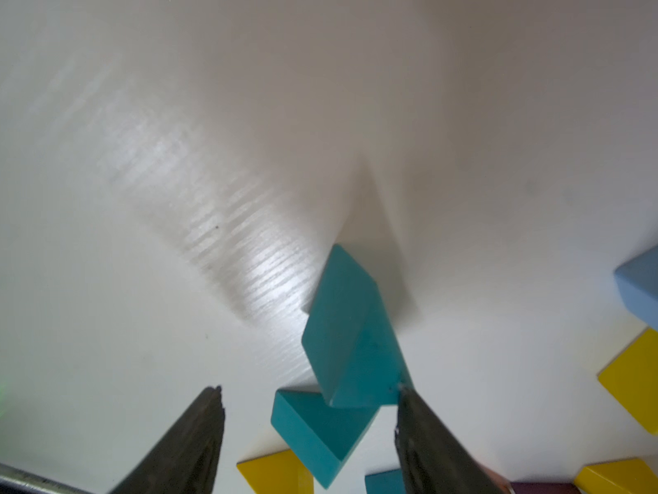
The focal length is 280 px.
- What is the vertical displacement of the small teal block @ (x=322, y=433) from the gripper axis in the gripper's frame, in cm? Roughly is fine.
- down: 4cm
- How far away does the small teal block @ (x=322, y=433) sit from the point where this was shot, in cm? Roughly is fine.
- about 12cm
